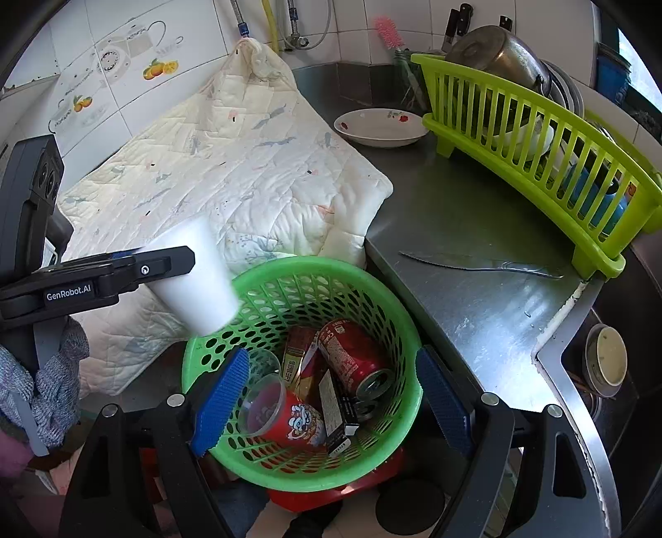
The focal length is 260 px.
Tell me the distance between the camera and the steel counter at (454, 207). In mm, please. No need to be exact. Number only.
301
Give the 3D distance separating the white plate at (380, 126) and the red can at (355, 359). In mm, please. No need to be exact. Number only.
454
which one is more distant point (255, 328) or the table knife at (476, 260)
point (255, 328)
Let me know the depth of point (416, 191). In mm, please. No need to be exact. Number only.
326
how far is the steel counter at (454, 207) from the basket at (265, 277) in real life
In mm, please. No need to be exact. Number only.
268
